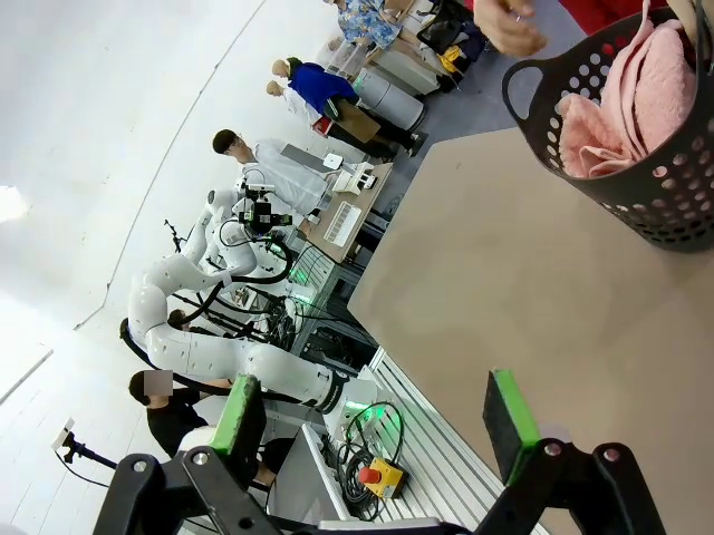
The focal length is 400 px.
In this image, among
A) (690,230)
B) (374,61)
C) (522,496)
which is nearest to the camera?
(522,496)

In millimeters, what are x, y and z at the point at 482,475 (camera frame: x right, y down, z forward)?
(233, 377, 675)

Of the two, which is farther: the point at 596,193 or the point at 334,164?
the point at 334,164

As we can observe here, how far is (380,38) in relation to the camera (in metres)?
3.381

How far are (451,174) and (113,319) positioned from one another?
421.2cm

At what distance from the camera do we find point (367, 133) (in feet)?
12.229

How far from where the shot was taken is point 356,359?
2598 millimetres

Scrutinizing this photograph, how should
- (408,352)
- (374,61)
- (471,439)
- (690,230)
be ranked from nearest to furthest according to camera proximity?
1. (690,230)
2. (471,439)
3. (408,352)
4. (374,61)

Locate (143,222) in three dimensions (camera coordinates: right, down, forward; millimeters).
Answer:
(-2234, -553, 3764)

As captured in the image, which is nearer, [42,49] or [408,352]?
[408,352]

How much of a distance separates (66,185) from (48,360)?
6.059 ft

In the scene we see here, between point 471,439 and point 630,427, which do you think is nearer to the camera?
point 630,427

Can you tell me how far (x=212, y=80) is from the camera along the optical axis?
352.7 cm

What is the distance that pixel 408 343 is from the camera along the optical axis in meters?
0.847

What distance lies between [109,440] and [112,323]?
74.96 inches

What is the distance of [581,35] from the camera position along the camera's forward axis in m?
2.159

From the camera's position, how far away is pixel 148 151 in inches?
139.97

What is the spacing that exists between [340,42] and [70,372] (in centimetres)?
399.2

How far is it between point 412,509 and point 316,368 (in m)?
0.452

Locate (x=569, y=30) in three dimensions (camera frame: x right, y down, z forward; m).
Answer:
(1.560, -1.818, 2.317)

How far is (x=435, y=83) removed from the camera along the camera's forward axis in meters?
3.777

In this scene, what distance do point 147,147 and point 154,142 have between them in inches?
3.49

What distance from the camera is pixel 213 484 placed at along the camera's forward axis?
93 mm
